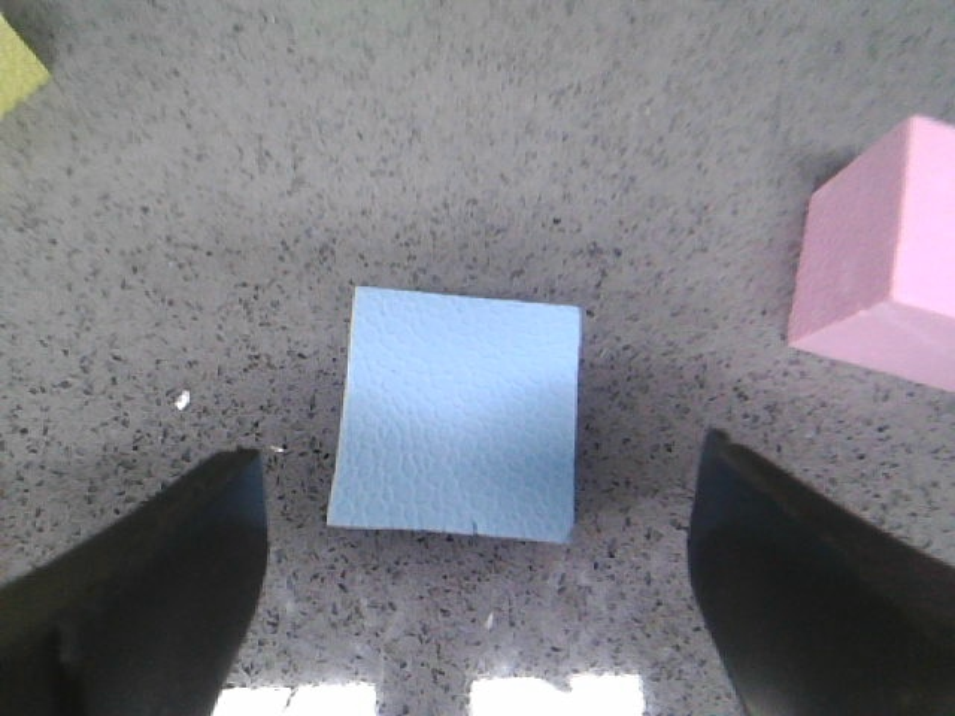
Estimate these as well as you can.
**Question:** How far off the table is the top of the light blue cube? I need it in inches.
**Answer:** 2.4 in

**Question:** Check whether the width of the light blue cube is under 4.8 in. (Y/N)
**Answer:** Y

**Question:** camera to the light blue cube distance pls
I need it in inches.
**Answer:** 7.2 in

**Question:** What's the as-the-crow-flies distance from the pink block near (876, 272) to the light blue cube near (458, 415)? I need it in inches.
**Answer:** 5.0 in

